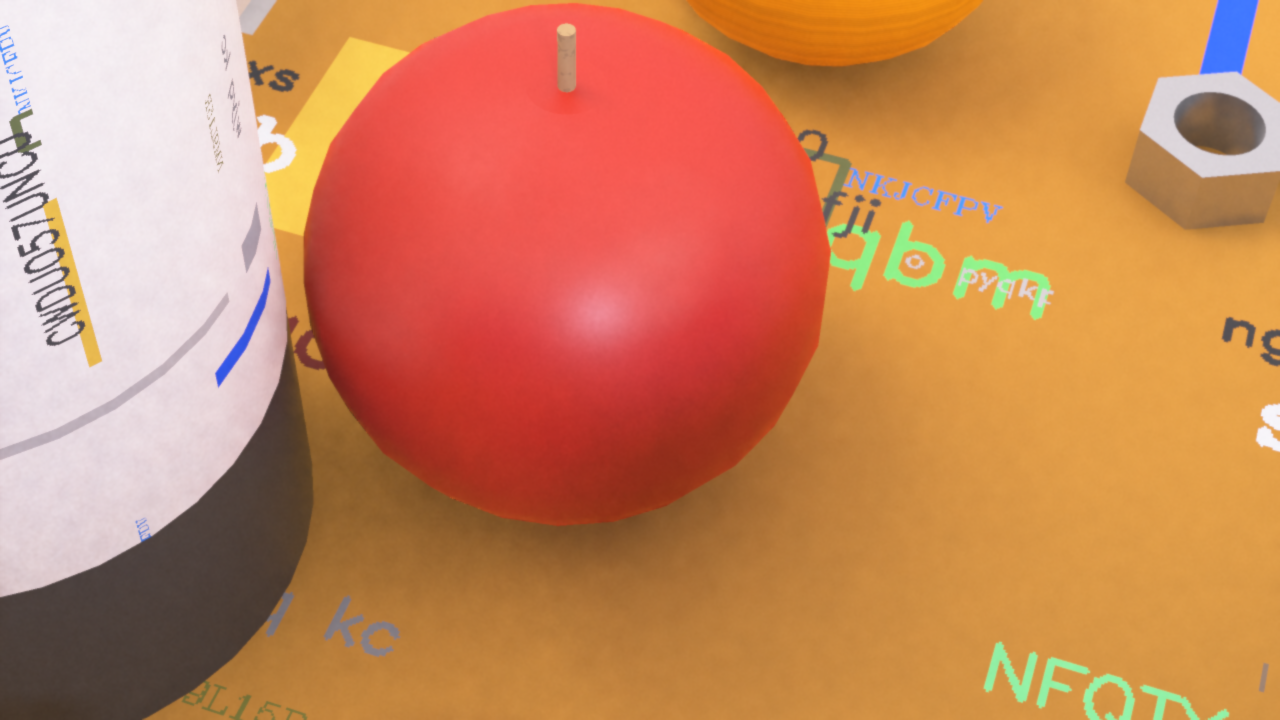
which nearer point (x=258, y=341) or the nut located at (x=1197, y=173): point (x=258, y=341)
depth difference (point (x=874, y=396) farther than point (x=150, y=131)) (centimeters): 11
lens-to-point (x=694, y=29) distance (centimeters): 40
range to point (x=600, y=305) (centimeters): 27
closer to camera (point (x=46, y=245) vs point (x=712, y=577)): point (x=46, y=245)
